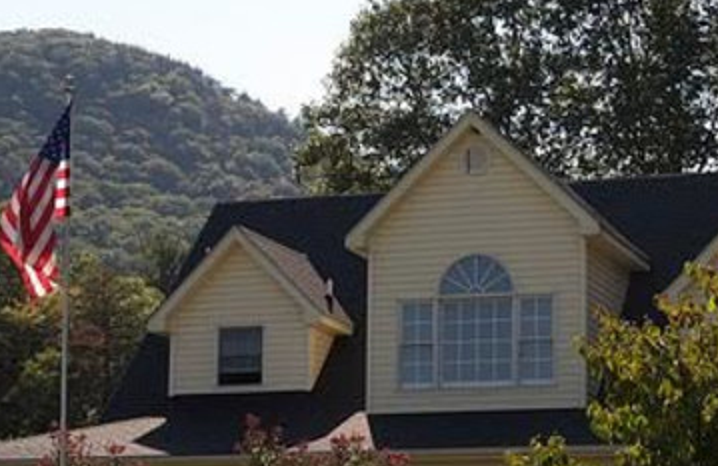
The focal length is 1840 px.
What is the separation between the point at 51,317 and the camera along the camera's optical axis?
69.7 meters

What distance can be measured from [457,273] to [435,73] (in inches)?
922

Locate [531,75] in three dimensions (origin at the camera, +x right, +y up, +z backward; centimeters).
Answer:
(487, 447, -5208)

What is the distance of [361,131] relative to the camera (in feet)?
176

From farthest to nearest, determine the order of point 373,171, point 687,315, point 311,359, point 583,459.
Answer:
point 373,171 > point 311,359 > point 583,459 > point 687,315

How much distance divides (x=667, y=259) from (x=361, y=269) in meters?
5.78

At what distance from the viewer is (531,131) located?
170 feet

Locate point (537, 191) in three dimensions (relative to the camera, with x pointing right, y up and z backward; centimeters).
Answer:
(294, 69, -3027)

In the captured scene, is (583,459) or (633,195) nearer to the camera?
(583,459)

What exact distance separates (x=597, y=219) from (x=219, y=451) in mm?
7147

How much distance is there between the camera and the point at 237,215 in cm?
3676

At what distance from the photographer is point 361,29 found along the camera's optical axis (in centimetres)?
5422

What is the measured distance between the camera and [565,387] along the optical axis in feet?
96.7

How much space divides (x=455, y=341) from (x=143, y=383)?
6.43m

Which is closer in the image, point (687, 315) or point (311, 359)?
point (687, 315)

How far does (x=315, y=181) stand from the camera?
54.8 meters

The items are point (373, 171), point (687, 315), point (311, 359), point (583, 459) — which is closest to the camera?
point (687, 315)

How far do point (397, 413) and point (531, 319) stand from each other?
2689 mm

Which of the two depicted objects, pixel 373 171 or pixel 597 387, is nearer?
pixel 597 387

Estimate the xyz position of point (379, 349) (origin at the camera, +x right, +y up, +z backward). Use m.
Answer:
(0.33, -1.93, -30.61)

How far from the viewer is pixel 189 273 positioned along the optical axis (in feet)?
108

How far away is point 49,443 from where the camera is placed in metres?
30.6

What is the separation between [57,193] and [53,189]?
0.20ft
